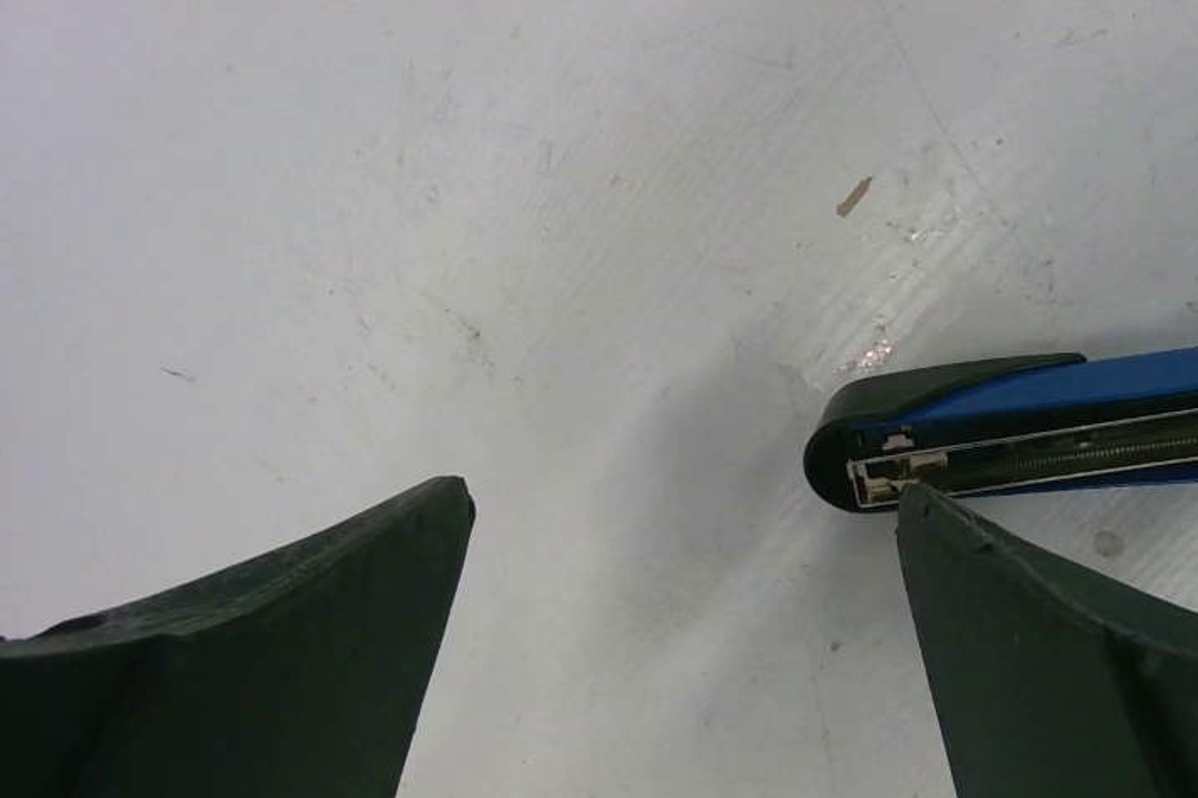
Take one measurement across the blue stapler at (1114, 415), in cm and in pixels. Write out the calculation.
Physical span: about 2.8 cm
Edges: (1110, 360), (1120, 484)
Span in the image = sqrt((1120 - 1110)^2 + (484 - 360)^2) = 124 px
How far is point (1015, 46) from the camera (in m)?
0.178
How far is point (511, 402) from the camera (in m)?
0.232
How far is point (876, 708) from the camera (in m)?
0.204
